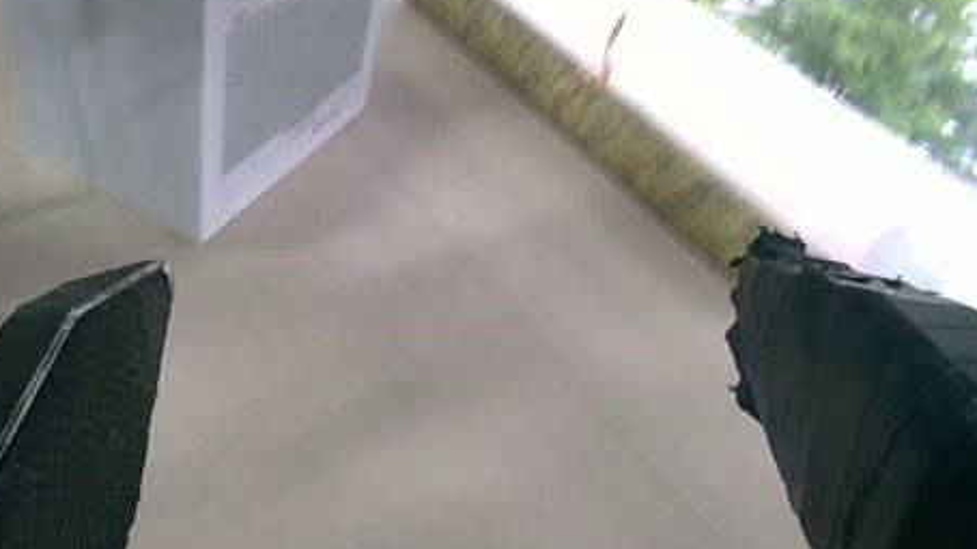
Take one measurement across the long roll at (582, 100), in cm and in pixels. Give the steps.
Actual size ≈ 3.9 cm
Opposite edges: (559, 129), (602, 77)
Size in pixels = √((602 − 559)² + (129 − 77)²) = 67 px
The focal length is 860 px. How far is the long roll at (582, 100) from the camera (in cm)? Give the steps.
Distance from the camera = focal length × actual size / size in pixels = 860 × 3.9 / 67 = 50.1 cm
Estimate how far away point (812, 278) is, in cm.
8.6
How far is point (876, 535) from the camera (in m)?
0.07
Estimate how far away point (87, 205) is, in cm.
41.8
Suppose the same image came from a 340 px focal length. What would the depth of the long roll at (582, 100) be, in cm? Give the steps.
Distance from the camera = focal length × actual size / size in pixels = 340 × 3.9 / 67 = 19.8 cm
